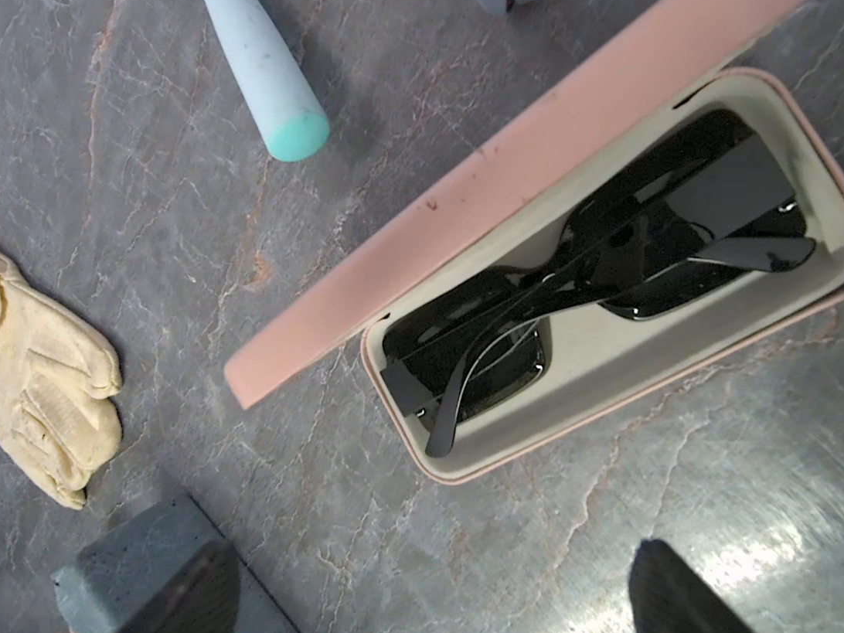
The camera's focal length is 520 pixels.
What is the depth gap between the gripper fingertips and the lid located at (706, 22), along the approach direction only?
3.5 cm
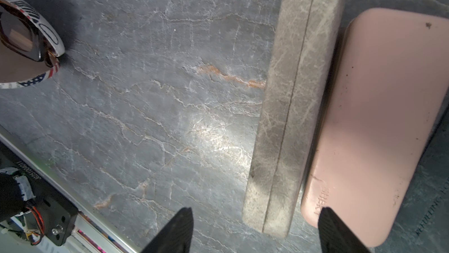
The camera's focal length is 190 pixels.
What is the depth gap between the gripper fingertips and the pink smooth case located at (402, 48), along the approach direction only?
6.5 cm
